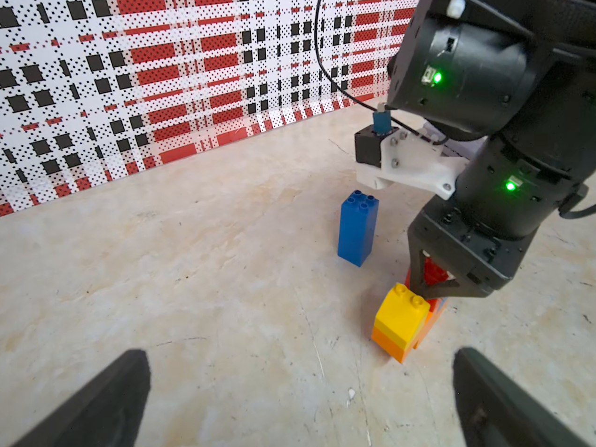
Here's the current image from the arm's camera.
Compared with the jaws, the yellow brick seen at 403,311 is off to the right.
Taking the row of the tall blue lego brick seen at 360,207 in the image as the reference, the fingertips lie below it.
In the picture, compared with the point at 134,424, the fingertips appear higher.
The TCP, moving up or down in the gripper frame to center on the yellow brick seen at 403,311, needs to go 12.2 centimeters down.
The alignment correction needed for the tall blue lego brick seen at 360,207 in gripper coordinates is 6.8 centimeters right and 8.7 centimeters down.
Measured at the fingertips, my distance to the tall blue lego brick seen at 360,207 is 25.8 centimeters.
